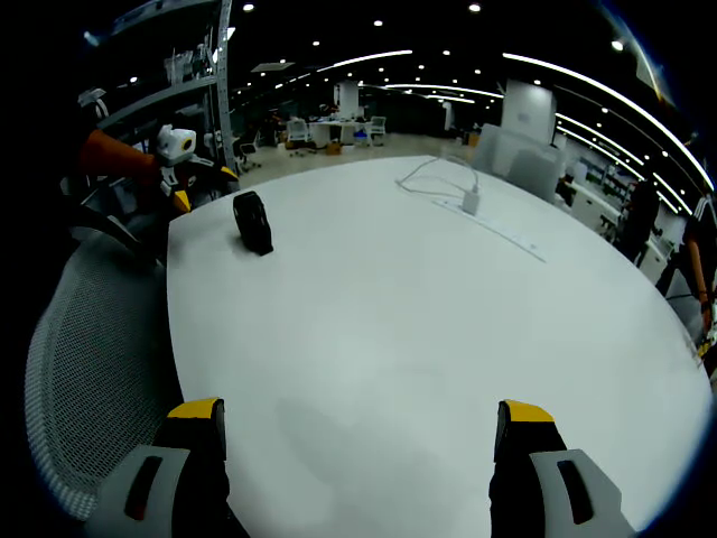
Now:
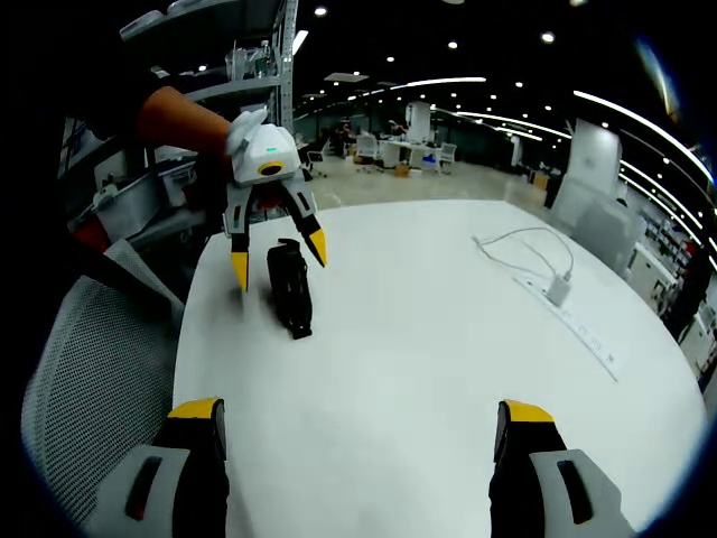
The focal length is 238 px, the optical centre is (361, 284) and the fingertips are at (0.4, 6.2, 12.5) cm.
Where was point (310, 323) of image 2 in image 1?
[271, 245]
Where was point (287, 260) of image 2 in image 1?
[248, 199]
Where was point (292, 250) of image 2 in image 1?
[250, 194]
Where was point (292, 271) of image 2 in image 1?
[254, 205]
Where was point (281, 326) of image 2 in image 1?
[248, 253]
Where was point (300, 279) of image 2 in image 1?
[261, 211]
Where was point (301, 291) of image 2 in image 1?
[263, 223]
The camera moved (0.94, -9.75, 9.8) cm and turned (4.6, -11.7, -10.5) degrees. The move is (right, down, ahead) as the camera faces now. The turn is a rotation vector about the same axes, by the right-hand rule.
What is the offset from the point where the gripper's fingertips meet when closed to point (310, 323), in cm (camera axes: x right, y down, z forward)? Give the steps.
Match in image 1: (271, 245)
Lens distortion: too large to triangulate
Depth ≈ 27.6 cm
Right of the camera ≈ -6.1 cm
Down from the camera ≈ 4.7 cm
Offset = (right, down, depth) - fingertips = (-6.1, 4.7, 27.6) - (0.4, 6.2, 12.5) = (-6.5, -1.5, 15.1) cm
Between the fingers? no
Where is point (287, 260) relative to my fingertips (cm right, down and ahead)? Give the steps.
Match in image 1: (248, 199)
Lens distortion: too large to triangulate
Depth ≈ 27.4 cm
Right of the camera ≈ -8.9 cm
Down from the camera ≈ -2.9 cm
Offset = (right, down, depth) - fingertips = (-8.9, -2.9, 27.4) - (0.4, 6.2, 12.5) = (-9.3, -9.1, 14.9) cm
Between the fingers? no
